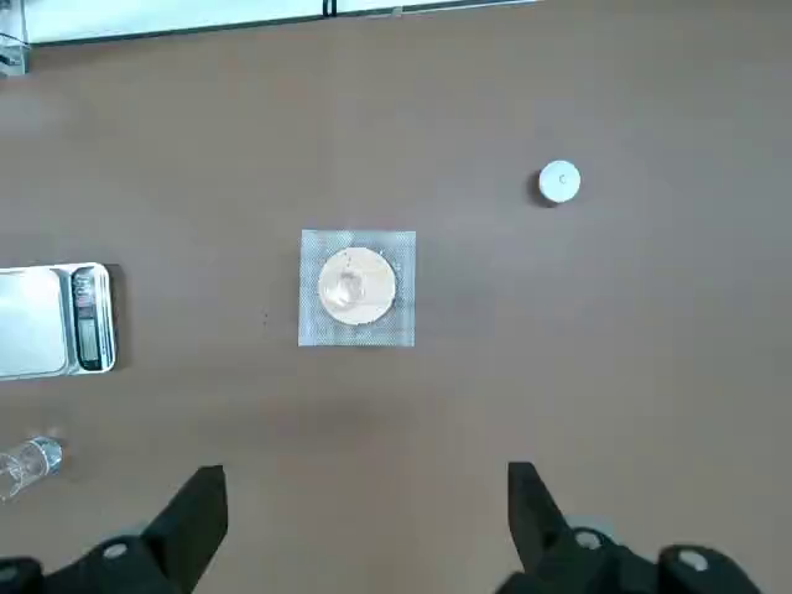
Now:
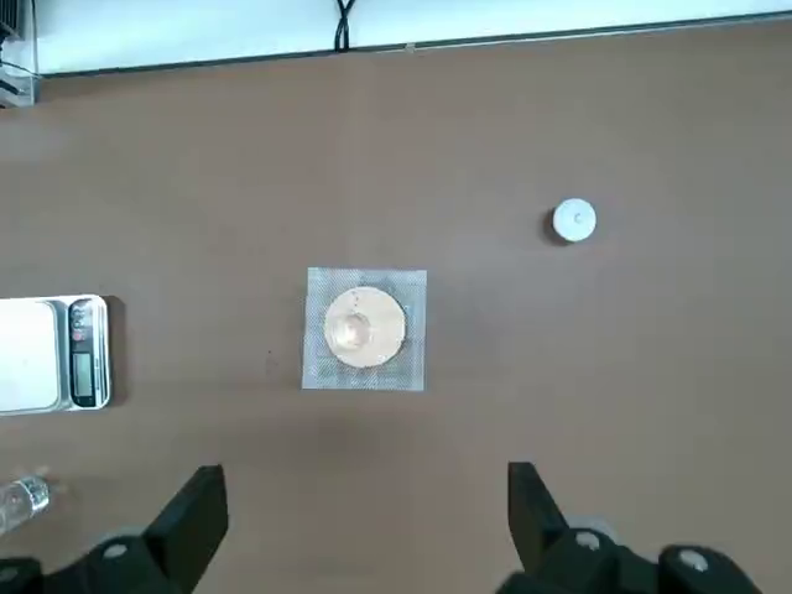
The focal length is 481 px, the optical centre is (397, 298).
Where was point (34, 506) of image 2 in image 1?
[47, 464]
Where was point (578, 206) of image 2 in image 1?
[563, 167]
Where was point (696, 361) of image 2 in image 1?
[675, 316]
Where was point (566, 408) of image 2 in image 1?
[551, 363]
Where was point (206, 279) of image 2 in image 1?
[202, 245]
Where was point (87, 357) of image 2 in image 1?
[91, 322]
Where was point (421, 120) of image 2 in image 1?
[409, 85]
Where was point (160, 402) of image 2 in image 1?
[163, 365]
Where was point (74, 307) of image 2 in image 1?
[77, 275]
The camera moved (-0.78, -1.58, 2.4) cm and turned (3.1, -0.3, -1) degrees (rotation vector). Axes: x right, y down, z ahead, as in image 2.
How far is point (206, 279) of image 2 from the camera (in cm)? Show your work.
Match in image 1: (202, 245)
Lens distortion: small
Without the rotation = (202, 245) rotated by (-3.1, 0.3, 1) degrees = (207, 268)
Parallax in y = 268 - 279 = -11 px
Pixels from centre = 268 - 298 = -30 px
Depth = (focal length * move down - pixels from centre * move ahead) / parallax = (481 * (-1.58) - (-30) * 2.4) / (-11) = (-759.98 - (-72)) / (-11) = -687.98 / (-11) = 62.5 cm
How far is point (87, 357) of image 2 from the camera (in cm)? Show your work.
Match in image 1: (91, 322)
Lens distortion: small
Without the rotation = (91, 322) rotated by (-3.1, 0.3, 1) degrees = (93, 343)
Parallax in y = 343 - 357 = -14 px
Pixels from centre = 343 - 298 = 45 px
Depth = (focal length * move down - pixels from centre * move ahead) / parallax = (481 * (-1.58) - 45 * 2.4) / (-14) = (-759.98 - 108) / (-14) = -867.98 / (-14) = 62.0 cm
